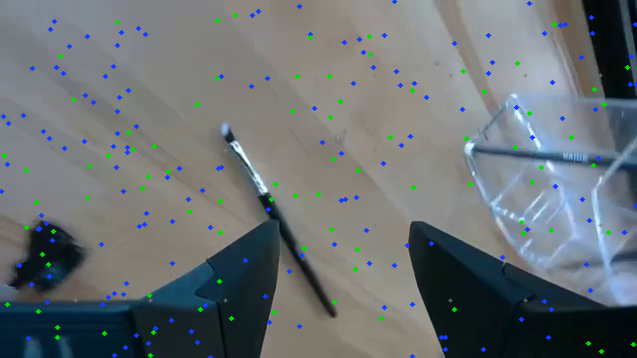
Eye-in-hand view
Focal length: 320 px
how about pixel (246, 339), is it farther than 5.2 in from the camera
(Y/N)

N

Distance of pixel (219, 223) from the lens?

6.7 in

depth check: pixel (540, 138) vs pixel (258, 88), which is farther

Pixel (540, 138)

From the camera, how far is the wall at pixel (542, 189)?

9.9 in

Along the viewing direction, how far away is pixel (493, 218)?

9.8 in

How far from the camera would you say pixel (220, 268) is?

2.7 in

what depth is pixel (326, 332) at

9.2 in

